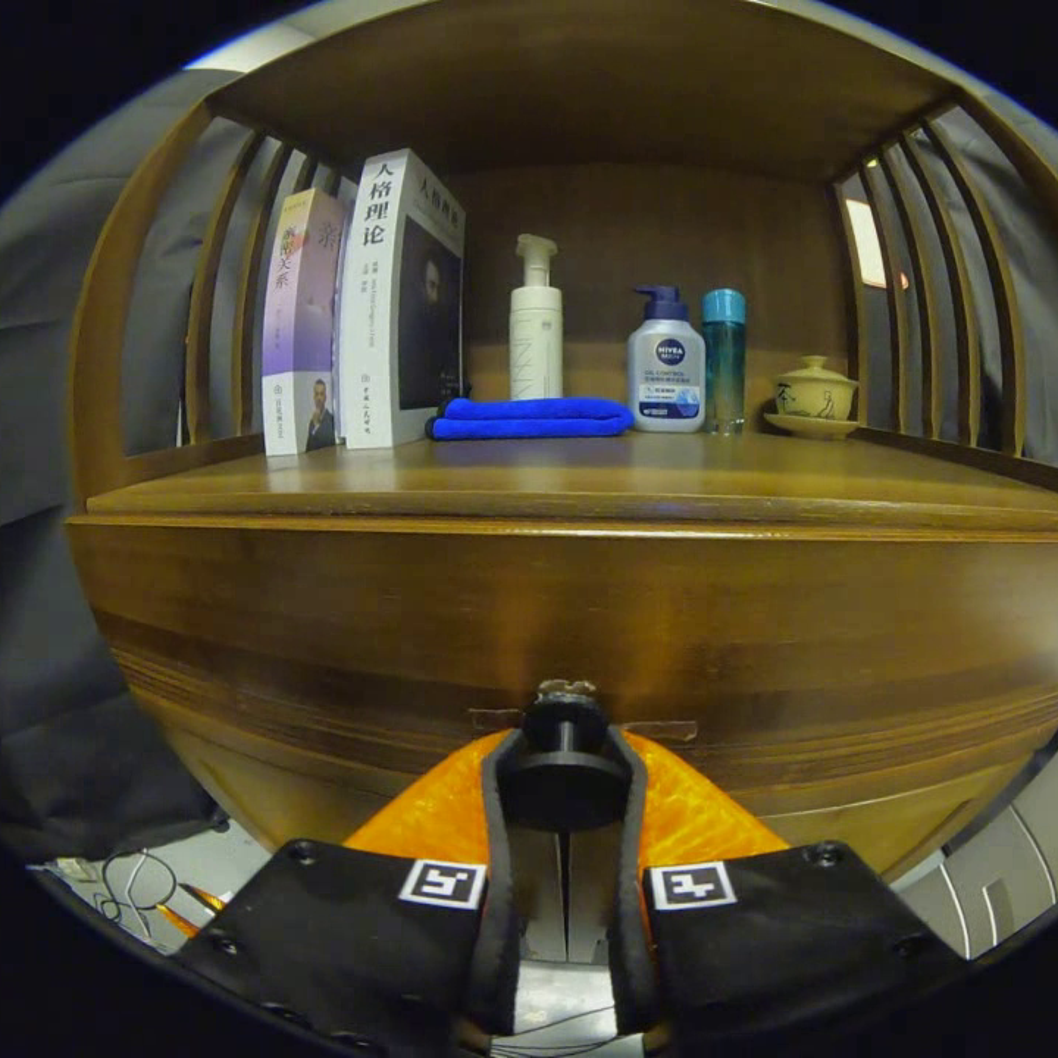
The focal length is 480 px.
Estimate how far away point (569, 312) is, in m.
0.421
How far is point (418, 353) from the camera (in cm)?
30.4
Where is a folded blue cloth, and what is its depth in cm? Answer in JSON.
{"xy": [529, 419], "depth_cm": 30.7}
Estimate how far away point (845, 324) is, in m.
0.397
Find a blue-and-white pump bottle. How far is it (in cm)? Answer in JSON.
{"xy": [666, 368], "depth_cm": 33.9}
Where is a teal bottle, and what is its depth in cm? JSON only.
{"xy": [723, 353], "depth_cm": 34.1}
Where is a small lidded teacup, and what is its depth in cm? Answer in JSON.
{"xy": [813, 397], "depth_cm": 34.6}
